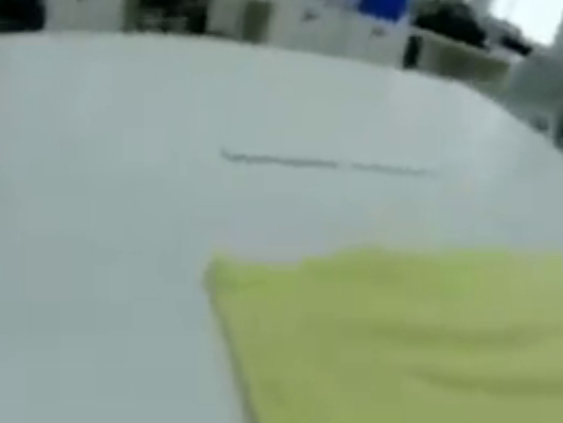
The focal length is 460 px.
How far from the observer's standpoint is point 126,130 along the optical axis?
1.719 feet

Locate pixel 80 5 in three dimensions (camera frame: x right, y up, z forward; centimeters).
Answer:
(-101.8, 98.8, 191.8)

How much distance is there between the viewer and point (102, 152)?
0.47 m

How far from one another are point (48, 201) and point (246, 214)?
18.5 centimetres

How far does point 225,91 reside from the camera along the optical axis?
0.70 m

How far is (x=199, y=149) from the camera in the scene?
510 mm

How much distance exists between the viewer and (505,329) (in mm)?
325

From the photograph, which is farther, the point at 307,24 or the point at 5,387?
the point at 307,24

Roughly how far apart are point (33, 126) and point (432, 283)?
484 mm

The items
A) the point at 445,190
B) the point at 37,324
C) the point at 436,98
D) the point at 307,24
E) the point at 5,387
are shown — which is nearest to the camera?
the point at 5,387

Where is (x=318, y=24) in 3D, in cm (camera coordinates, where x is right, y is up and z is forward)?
(15.3, 97.9, 227.3)

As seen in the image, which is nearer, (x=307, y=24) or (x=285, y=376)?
(x=285, y=376)

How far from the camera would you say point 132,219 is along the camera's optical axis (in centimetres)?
37.6

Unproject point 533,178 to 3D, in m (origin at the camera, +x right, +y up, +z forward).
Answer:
(0.405, 0.062, 0.665)

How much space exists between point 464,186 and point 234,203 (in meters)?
0.31

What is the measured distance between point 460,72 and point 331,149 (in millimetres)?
2788

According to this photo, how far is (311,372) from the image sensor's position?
0.873ft

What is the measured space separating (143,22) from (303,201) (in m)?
4.67

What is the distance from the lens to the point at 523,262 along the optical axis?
0.42 metres

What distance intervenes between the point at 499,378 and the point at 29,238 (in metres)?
0.37

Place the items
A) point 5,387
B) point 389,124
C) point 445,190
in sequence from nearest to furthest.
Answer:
point 5,387, point 445,190, point 389,124

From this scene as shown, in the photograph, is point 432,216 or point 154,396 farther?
point 432,216

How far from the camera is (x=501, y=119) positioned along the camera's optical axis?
95.5cm
